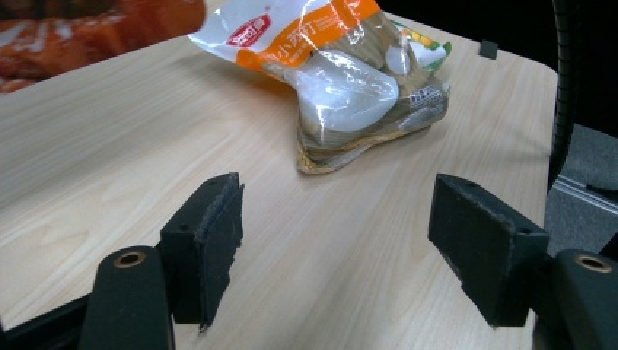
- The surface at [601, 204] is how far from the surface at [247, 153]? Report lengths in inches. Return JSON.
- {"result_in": 54.8}
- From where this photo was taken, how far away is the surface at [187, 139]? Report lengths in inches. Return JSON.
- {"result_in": 9.4}
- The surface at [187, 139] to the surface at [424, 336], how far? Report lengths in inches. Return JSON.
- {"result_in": 8.0}
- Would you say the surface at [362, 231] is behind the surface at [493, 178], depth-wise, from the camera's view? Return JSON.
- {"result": false}
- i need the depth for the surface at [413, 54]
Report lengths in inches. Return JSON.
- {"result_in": 10.5}
